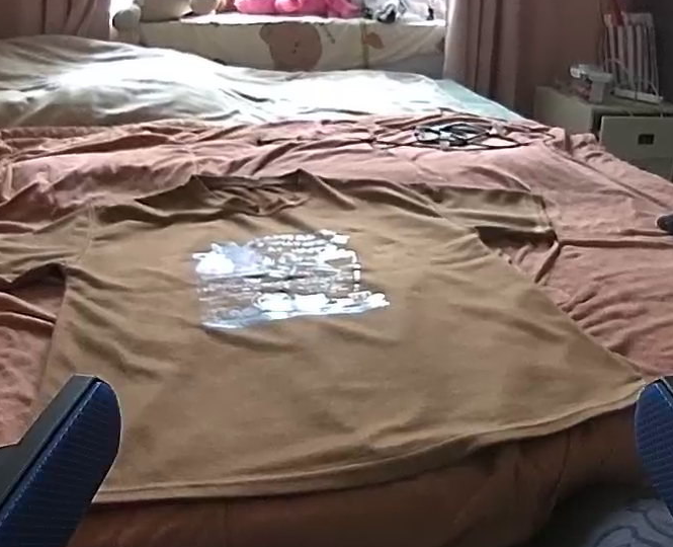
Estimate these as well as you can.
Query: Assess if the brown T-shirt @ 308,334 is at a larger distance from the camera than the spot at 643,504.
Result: yes
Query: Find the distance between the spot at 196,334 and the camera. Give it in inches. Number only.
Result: 24.4
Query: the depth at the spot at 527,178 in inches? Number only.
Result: 41.4
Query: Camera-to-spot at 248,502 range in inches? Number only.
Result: 16.4
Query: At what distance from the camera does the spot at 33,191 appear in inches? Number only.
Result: 37.2
